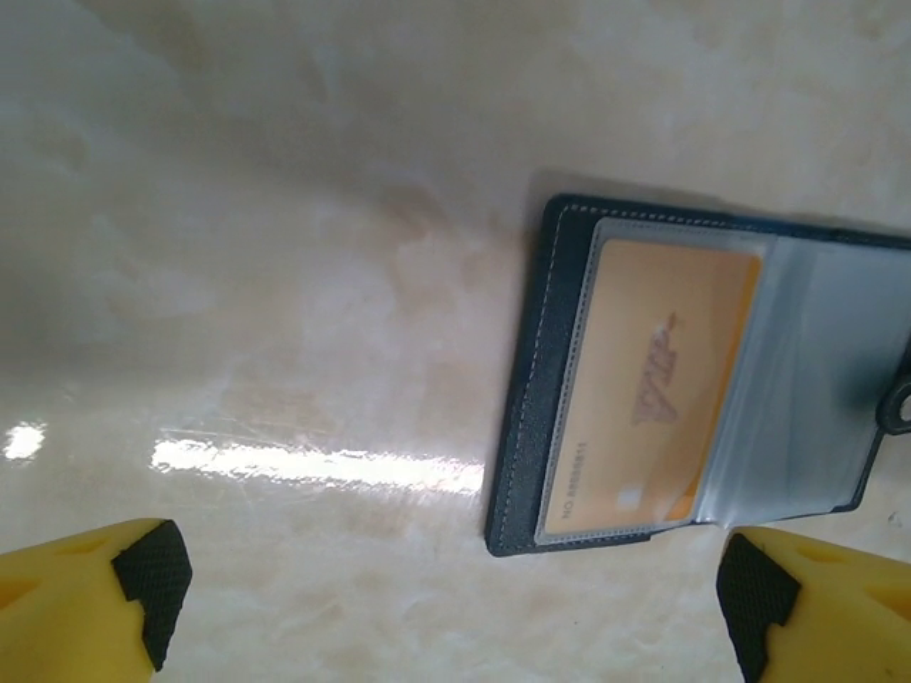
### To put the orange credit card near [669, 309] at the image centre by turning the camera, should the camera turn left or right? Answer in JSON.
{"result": "right"}

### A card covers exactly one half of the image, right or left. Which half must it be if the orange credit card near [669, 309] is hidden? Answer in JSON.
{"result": "right"}

